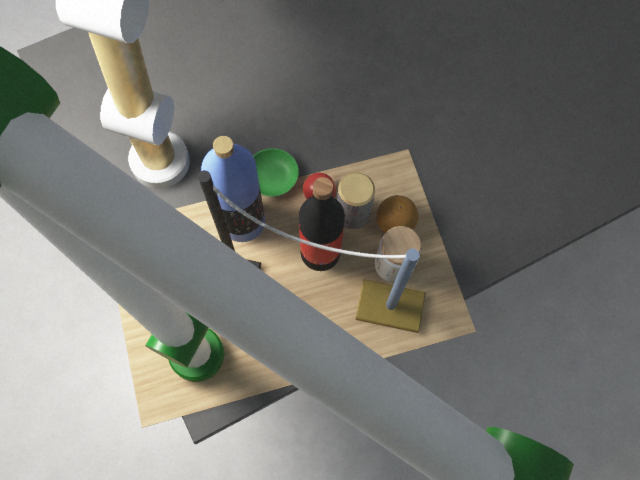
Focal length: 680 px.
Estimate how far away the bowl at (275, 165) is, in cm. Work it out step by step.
Actual size ≈ 9.4 cm
Endpoints: (272, 148), (282, 193)
Size in the image = √((282 − 272)² + (193 − 148)²) = 46 px
Depth = focal length × actual size ÷ size in the image = 680 × 9.4 ÷ 46 = 139.0 cm
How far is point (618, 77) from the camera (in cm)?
144.1
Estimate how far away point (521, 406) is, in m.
1.92
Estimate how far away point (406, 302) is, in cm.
124.8
